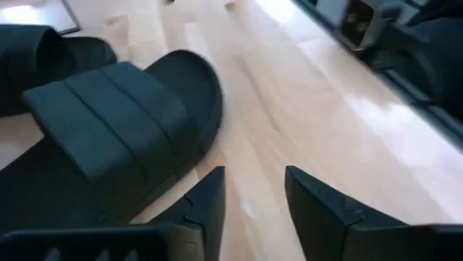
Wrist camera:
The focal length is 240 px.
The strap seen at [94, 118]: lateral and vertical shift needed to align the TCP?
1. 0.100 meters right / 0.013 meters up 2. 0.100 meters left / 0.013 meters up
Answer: 2. 0.100 meters left / 0.013 meters up
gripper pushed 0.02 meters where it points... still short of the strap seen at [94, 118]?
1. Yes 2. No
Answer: 1. Yes
